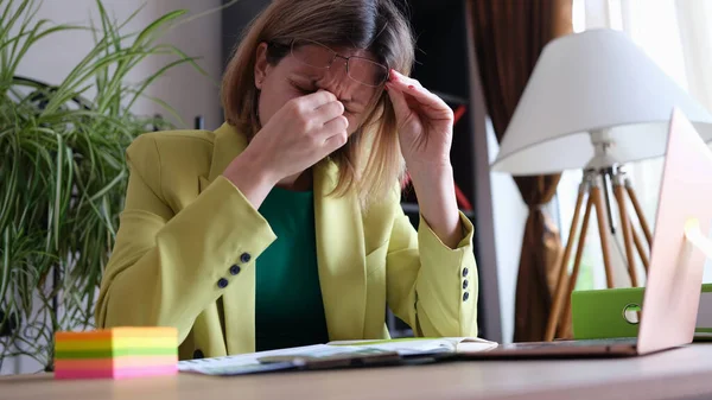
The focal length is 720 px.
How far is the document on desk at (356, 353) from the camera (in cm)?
55.0
